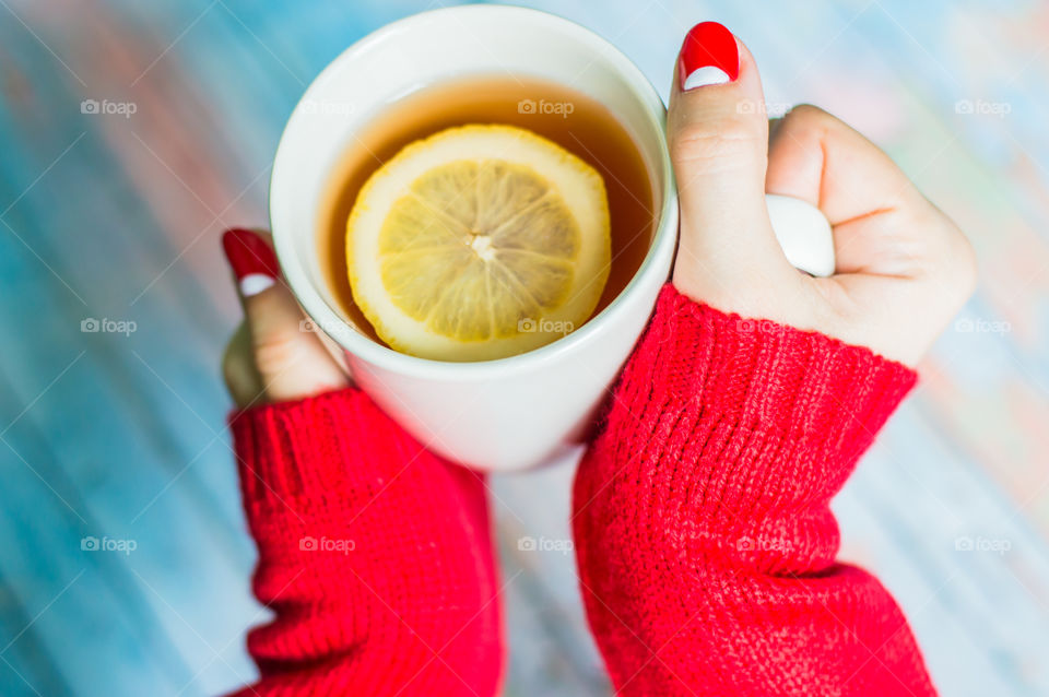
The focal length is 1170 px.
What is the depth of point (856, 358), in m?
0.251
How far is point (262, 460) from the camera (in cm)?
28.4
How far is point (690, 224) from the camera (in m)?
0.234
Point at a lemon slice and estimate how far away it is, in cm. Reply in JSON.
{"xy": [478, 244], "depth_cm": 26.2}
